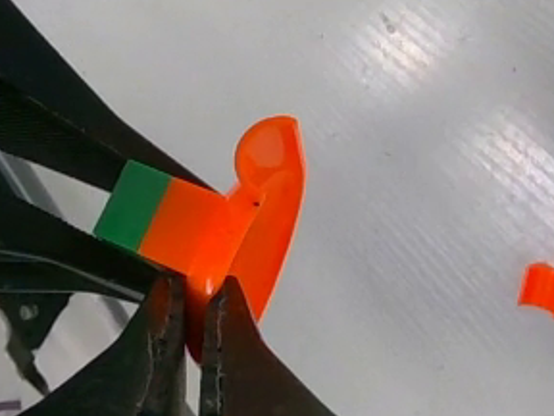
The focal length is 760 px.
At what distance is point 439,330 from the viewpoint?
32.7 centimetres

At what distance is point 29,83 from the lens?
0.14m

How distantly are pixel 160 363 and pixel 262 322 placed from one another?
297 millimetres

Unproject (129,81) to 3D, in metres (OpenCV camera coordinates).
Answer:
(-0.087, -0.074, 0.441)

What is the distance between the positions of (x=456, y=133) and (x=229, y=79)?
0.13m

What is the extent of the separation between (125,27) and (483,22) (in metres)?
0.22

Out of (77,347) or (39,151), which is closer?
(39,151)

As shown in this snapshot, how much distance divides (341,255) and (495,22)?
12.3 centimetres

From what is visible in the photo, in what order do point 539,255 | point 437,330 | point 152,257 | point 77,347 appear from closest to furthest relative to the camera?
point 152,257, point 539,255, point 437,330, point 77,347

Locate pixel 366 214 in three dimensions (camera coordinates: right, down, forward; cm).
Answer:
(4.0, 0.3, 34.4)

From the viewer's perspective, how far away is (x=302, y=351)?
0.38 meters

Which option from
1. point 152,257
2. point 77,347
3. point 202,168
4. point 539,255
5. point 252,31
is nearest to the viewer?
point 152,257

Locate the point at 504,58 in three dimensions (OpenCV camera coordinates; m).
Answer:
(0.087, -0.058, 0.296)

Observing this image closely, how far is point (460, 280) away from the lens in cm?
31.8

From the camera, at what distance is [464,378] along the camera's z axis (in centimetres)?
32.2

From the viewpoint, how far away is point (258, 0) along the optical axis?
371 millimetres

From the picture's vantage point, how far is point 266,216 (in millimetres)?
132

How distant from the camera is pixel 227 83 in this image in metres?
0.39

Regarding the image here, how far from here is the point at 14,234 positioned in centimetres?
13.4

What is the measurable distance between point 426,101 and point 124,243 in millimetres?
208

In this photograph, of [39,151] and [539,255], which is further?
[539,255]
